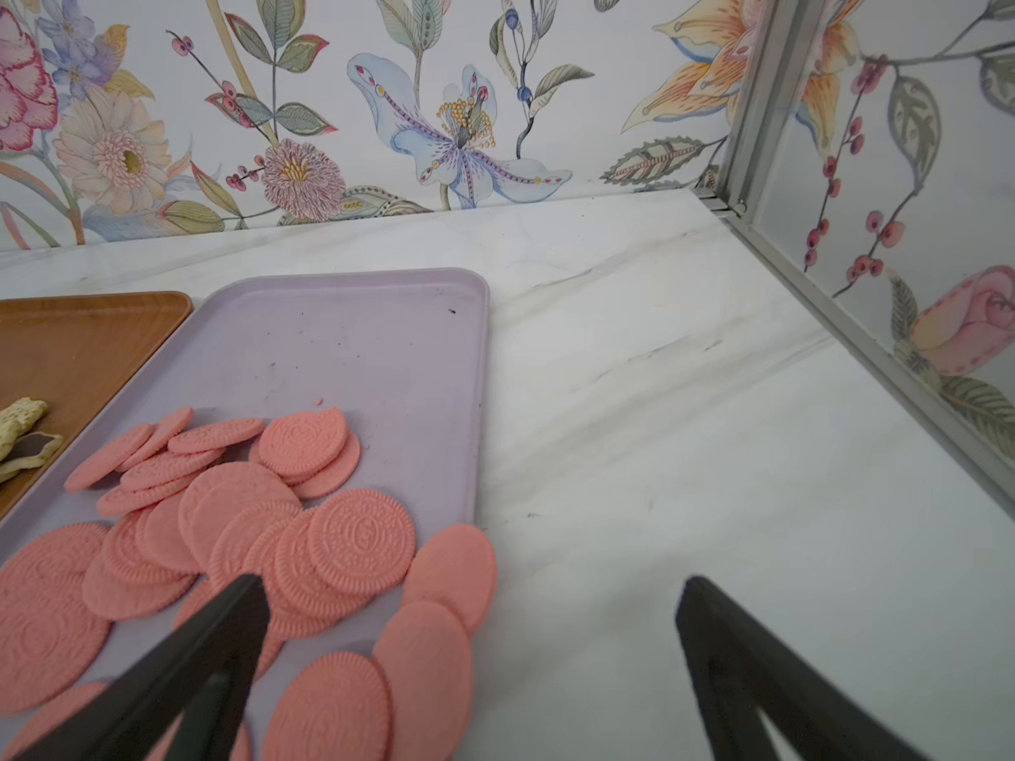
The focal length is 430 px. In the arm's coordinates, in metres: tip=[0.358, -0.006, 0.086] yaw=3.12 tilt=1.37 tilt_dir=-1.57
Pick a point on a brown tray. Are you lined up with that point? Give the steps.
Brown tray: pixel (61, 350)
Spot straight below the gripper: (493, 713)
Error right in the picture ≈ -0.315 m
Error up in the picture ≈ 0.206 m
Picture right, in the arm's axes = (cos(yaw), sin(yaw)) = (cos(3.12), sin(3.12)) = (-1.000, 0.022)
Picture up, in the arm's axes = (-sin(yaw), cos(yaw)) = (-0.022, -1.000)
Move = error right * picture right + error up * picture up = -0.315 * (-1.000, 0.022) + 0.206 * (-0.022, -1.000) = (0.310, -0.213) m
New position = tip + move = (0.358, -0.006) + (0.310, -0.213) = (0.668, -0.219) m
Length of the move = sqrt(0.310^2 + (-0.213)^2) = 0.376 m
Lined up (within 0.02 m)? 0.376 >= 0.02, so no
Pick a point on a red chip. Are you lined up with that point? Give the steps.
Red chip: pixel (107, 458)
Spot straight below the gripper: (493, 713)
Error right in the picture ≈ -0.194 m
Error up in the picture ≈ 0.097 m
Picture right, in the arm's axes = (cos(yaw), sin(yaw)) = (cos(3.12), sin(3.12)) = (-1.000, 0.022)
Picture up, in the arm's axes = (-sin(yaw), cos(yaw)) = (-0.022, -1.000)
Move = error right * picture right + error up * picture up = -0.194 * (-1.000, 0.022) + 0.097 * (-0.022, -1.000) = (0.192, -0.101) m
New position = tip + move = (0.358, -0.006) + (0.192, -0.101) = (0.550, -0.107) m
Length of the move = sqrt(0.192^2 + (-0.101)^2) = 0.217 m
Lined up (within 0.02 m)? 0.217 >= 0.02, so no
